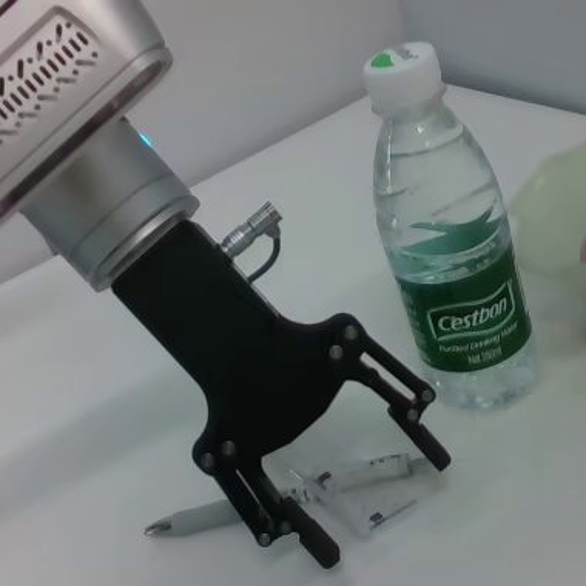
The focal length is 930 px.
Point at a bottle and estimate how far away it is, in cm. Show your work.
Pixel: (451, 247)
Edge pixels: (395, 48), (493, 408)
Size in the image = sqrt((493 - 395)^2 + (408 - 48)^2) = 373 px
Real size ≈ 18.1 cm
Depth = focal length * real size / size in the image = 930 * 18.1 / 373 = 45.1 cm
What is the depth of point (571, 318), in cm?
52.2
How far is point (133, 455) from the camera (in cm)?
53.9
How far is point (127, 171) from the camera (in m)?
0.348
